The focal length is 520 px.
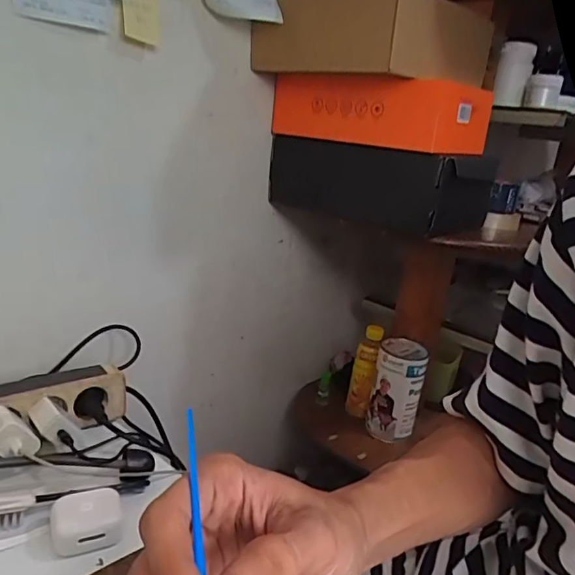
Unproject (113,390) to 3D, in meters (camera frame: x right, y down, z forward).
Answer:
(-0.197, 0.116, 0.586)

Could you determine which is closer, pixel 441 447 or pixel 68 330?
pixel 441 447

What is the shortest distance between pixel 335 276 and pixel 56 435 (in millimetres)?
700

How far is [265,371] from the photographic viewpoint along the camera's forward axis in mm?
1029

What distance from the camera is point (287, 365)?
42.22 inches

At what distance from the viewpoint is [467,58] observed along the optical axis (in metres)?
0.77

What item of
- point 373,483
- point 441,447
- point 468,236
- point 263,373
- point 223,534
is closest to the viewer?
point 223,534

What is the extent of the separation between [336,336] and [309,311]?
11.9 centimetres

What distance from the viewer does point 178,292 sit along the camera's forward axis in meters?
0.80

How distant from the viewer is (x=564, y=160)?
1.45 m

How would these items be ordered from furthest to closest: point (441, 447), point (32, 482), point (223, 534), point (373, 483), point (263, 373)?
point (263, 373)
point (32, 482)
point (441, 447)
point (373, 483)
point (223, 534)

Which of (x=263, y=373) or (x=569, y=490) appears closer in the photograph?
(x=569, y=490)

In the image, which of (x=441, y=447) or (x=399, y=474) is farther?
(x=441, y=447)

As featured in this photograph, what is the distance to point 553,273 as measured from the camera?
30.8 cm

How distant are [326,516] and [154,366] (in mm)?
624

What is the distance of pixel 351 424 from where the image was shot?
977 mm

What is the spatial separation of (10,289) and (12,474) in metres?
0.23

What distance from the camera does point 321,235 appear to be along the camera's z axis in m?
1.04

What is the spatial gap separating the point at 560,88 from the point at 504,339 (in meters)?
0.67

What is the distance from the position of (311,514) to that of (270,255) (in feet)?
2.40

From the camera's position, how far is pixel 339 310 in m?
1.13

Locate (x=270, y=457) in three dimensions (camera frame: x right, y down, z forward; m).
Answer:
(-0.035, 0.359, 1.096)

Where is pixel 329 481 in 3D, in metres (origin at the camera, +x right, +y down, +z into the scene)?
(0.096, 0.445, 1.189)
